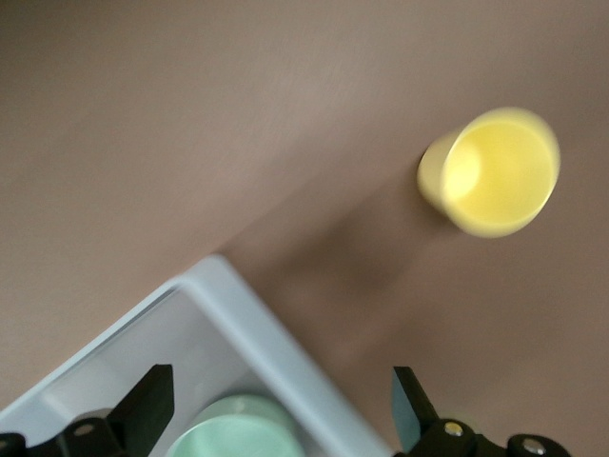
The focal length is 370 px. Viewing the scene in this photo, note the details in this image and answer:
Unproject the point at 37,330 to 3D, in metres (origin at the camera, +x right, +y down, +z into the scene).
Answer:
(-0.251, 0.091, 0.340)

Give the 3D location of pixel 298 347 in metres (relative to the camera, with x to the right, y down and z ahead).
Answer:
(-0.009, 0.109, 0.352)

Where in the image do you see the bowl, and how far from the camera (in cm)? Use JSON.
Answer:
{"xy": [233, 431], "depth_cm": 34.5}

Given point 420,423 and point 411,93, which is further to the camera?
point 411,93

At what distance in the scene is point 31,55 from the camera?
28.8 centimetres

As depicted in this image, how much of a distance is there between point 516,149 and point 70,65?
351mm

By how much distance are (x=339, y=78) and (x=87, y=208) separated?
0.24m

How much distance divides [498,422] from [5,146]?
0.53m

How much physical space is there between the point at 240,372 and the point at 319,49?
29.8 centimetres

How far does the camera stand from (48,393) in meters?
0.35

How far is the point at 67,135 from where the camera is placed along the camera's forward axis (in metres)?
0.30

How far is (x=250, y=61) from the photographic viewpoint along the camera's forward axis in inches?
11.56

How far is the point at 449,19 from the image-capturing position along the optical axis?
291 millimetres

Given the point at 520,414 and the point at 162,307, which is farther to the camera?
the point at 520,414

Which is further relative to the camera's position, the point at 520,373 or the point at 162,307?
the point at 520,373

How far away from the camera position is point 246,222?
32.3cm

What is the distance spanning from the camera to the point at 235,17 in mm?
286

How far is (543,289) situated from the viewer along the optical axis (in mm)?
346
